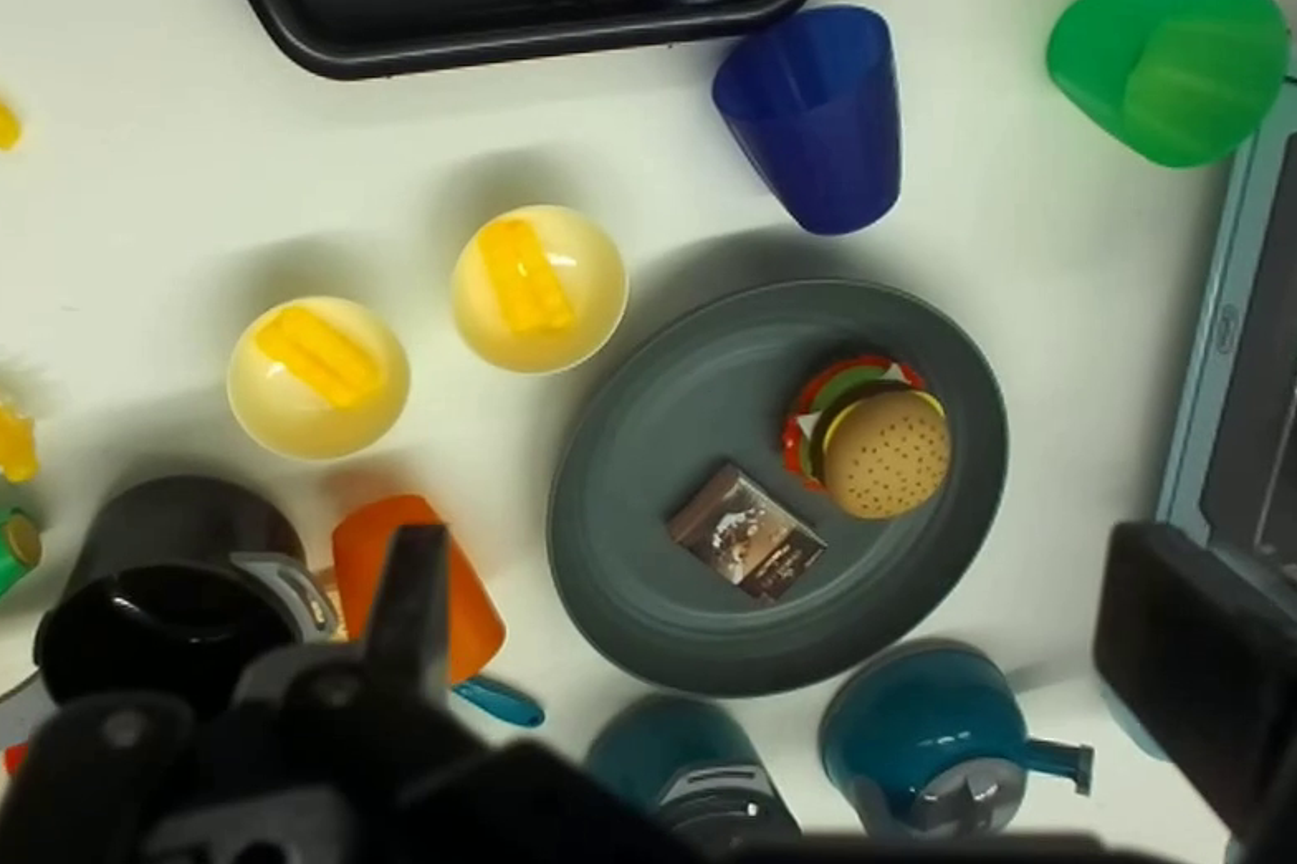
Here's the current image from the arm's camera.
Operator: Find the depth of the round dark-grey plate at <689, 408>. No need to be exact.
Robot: 63 centimeters
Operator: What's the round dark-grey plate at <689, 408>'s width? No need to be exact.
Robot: 25 centimeters
